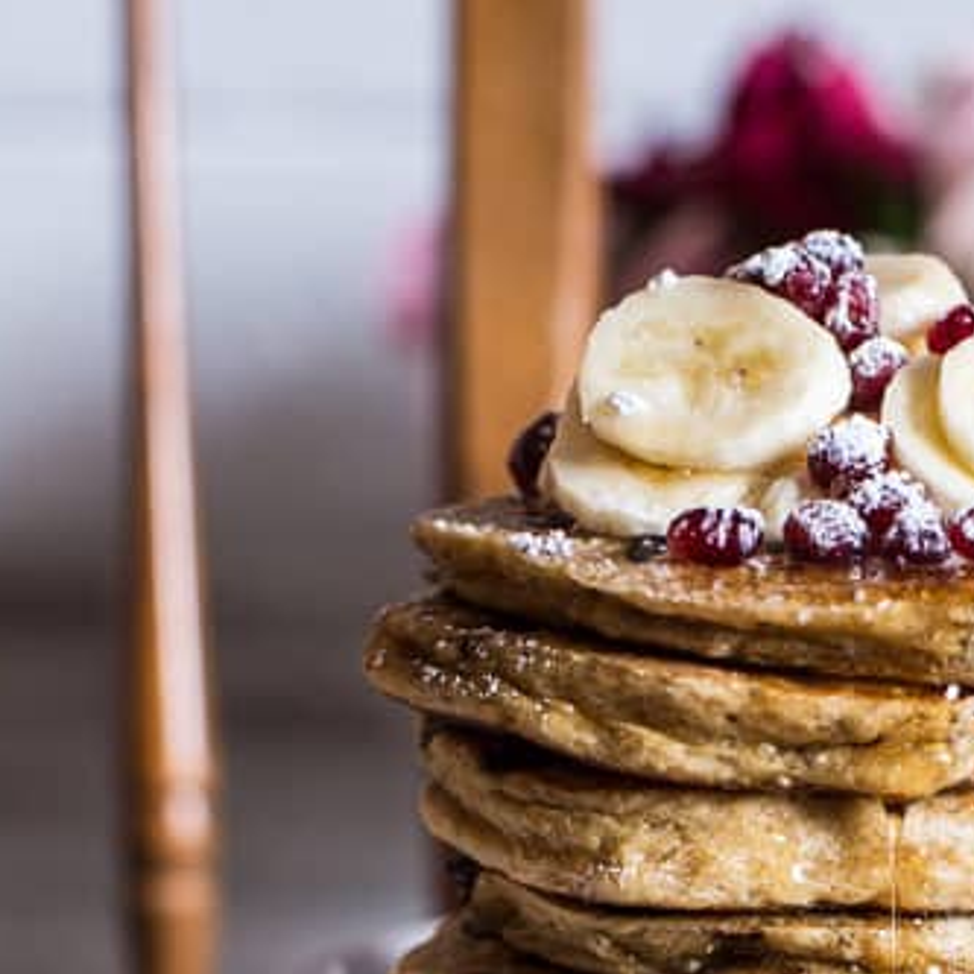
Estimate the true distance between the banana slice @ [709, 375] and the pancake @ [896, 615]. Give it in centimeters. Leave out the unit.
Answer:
4.8
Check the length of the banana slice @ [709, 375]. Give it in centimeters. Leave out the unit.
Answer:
3.4
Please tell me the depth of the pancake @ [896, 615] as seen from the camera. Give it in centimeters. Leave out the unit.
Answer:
56.4
